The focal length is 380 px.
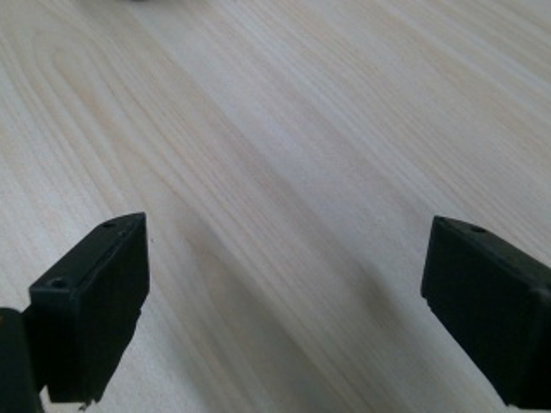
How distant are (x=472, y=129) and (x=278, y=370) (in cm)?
11.1

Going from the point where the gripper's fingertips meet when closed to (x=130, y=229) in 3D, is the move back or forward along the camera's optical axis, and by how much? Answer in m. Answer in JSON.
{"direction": "back", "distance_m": 0.031}

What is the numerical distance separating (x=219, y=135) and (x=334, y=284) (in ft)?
0.23

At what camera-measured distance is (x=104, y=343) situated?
68mm

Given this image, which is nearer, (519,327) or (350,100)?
(519,327)

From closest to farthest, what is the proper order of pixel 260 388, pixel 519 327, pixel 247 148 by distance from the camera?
1. pixel 519 327
2. pixel 260 388
3. pixel 247 148

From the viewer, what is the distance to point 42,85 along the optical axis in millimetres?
147

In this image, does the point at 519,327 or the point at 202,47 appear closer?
the point at 519,327

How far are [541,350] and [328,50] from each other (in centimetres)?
12.5

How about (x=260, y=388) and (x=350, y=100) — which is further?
(x=350, y=100)

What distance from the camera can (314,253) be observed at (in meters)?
0.13

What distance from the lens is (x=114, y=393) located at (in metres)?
0.12

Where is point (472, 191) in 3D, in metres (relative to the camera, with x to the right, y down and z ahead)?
(0.069, -0.005, 0.137)

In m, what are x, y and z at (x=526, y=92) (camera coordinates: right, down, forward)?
(0.094, -0.043, 0.148)

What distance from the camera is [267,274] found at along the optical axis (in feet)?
0.42

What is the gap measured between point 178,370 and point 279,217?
0.06 m

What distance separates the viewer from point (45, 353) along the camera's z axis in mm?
61

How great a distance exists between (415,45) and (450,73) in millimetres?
17

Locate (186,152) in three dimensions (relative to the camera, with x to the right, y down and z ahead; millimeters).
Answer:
(-34, -20, 139)

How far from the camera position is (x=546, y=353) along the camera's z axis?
0.07 metres

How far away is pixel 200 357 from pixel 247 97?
0.10 m

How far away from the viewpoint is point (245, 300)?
0.12m

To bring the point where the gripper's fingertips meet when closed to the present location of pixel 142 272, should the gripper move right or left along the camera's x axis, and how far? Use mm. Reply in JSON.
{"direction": "left", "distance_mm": 32}

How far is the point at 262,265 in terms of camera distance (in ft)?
0.42

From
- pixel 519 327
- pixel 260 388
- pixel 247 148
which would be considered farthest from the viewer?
pixel 247 148

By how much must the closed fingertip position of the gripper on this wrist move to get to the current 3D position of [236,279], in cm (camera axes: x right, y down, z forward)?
(-1.4, 1.8, 1.4)

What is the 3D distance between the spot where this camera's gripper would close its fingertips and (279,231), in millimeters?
19
